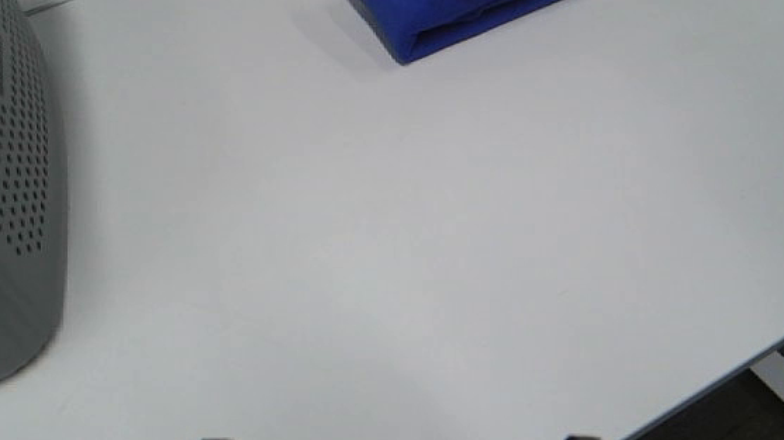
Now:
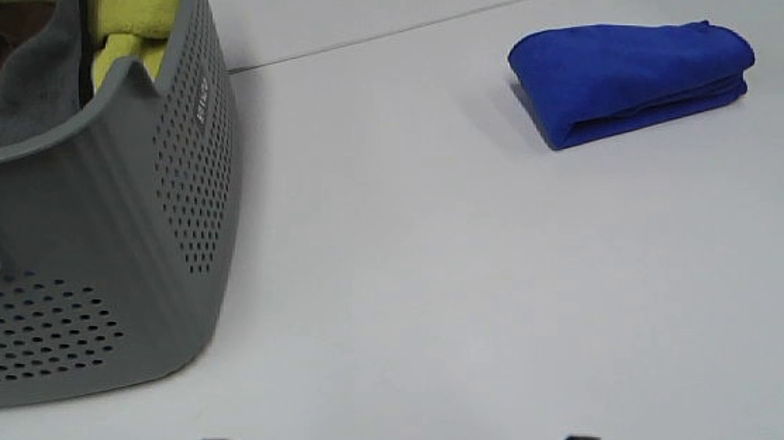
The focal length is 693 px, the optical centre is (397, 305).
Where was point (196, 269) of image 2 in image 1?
[24, 249]
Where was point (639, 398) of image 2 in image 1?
[517, 312]
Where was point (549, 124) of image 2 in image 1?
[393, 36]
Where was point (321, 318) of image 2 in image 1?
[182, 281]
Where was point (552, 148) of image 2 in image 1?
[400, 62]
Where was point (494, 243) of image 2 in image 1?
[355, 173]
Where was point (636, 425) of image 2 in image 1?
[518, 339]
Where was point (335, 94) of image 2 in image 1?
[156, 26]
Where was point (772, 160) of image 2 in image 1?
[614, 52]
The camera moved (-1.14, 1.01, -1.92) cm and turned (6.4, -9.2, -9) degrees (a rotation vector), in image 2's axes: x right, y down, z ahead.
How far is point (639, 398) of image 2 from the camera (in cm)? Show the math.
Same point in image 1: (517, 312)
Lens distortion: small
Corrected for the turn = (517, 312) rotated by (-6.4, 9.2, 9) degrees = (628, 420)
Parallax in y = 420 - 398 = 22 px
Pixels from centre = 420 - 305 = 115 px
Depth = (focal length · move down - pixels from centre · move ahead) / parallax = (693 · 1.01 - 115 · (-1.92)) / 22 = (699.93 - (-220.8)) / 22 = 920.73 / 22 = 41.9 cm
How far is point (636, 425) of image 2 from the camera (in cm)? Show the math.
Same point in image 1: (518, 339)
Lens distortion: small
Corrected for the turn = (518, 339) rotated by (-6.4, 9.2, 9) degrees = (626, 449)
Parallax in y = 449 - 425 = 24 px
Pixels from centre = 449 - 305 = 144 px
Depth = (focal length · move down - pixels from centre · move ahead) / parallax = (693 · 1.01 - 144 · (-1.92)) / 24 = (699.93 - (-276.48)) / 24 = 976.41 / 24 = 40.7 cm
